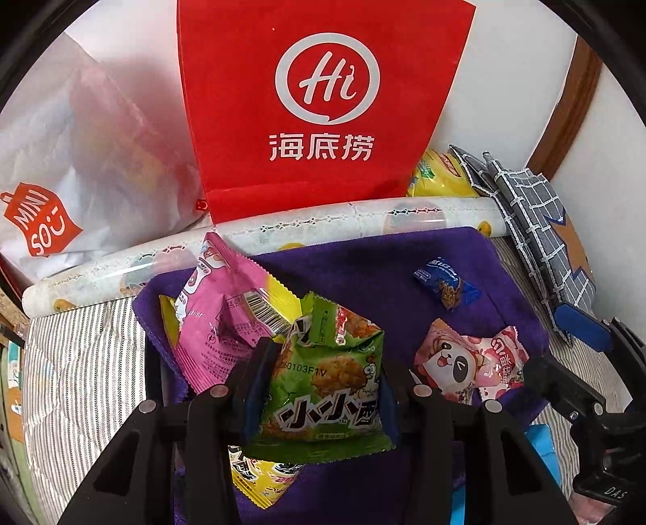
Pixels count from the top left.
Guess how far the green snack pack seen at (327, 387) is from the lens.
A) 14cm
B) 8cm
B
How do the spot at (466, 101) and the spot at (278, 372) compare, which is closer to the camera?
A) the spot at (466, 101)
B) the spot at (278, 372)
B
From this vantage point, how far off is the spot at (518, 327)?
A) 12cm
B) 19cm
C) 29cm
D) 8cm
B
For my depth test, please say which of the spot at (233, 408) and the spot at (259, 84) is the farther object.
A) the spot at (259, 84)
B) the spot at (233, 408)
A
